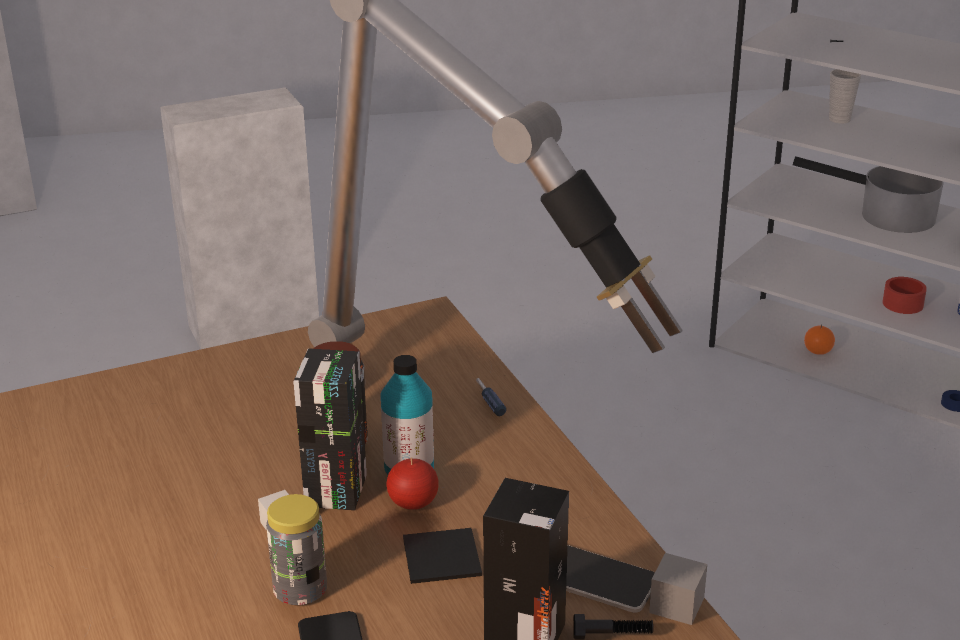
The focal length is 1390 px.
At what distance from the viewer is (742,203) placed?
328.3cm

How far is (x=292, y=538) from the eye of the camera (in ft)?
5.17

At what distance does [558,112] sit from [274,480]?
319.5 centimetres

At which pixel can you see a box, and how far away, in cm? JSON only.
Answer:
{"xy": [331, 427], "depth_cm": 172.4}

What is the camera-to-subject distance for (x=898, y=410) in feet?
10.60

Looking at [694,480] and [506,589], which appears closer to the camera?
[506,589]

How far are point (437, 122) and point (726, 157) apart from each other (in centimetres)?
173.9

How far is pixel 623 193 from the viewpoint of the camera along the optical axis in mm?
4270

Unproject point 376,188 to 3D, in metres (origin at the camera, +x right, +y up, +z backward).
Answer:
(-0.321, 0.408, -4.315)

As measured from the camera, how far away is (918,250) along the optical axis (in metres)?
3.07

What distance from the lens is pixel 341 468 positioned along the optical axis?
175.4cm

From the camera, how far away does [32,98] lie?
15.172ft

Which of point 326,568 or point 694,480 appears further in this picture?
point 694,480

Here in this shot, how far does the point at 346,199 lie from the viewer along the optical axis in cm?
184.1

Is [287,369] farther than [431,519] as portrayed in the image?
Yes

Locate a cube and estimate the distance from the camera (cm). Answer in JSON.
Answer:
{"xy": [678, 588], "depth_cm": 158.1}

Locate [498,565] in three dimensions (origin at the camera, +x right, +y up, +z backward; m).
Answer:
(0.020, -0.264, -1.495)

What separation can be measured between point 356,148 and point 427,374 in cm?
41.3

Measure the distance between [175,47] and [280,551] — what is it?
333.8 centimetres
